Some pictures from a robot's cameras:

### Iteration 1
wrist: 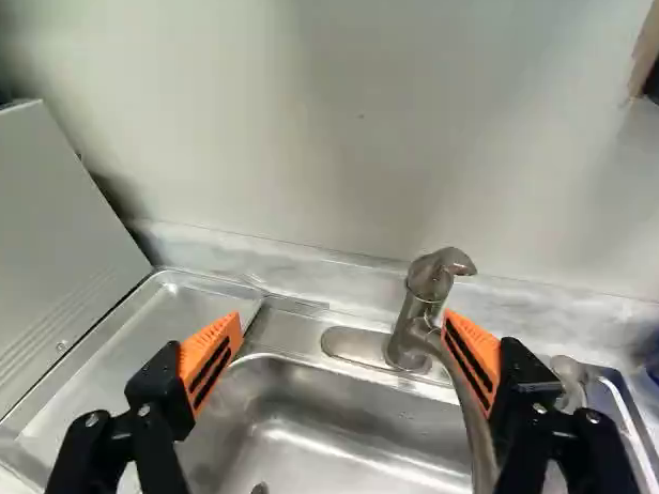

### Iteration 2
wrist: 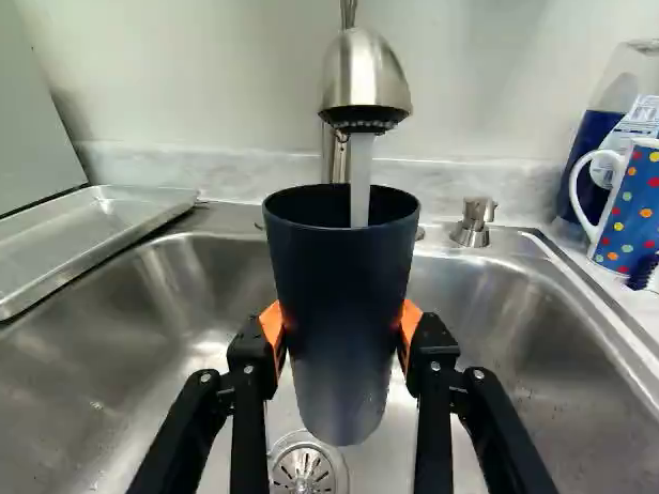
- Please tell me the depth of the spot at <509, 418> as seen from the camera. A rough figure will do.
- The depth of the spot at <509, 418> is 9 centimeters.
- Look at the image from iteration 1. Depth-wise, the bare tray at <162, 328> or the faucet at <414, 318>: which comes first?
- When the bare tray at <162, 328> and the faucet at <414, 318> are compared by distance to the camera, the closer is the faucet.
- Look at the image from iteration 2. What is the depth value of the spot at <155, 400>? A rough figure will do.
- In camera coordinates, the spot at <155, 400> has a depth of 36 centimeters.
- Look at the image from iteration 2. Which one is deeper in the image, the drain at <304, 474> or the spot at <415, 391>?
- Between the spot at <415, 391> and the drain at <304, 474>, the greater distance from the camera belongs to the drain at <304, 474>.
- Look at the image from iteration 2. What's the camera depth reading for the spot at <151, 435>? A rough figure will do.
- The range from the camera to the spot at <151, 435> is 33 centimeters.
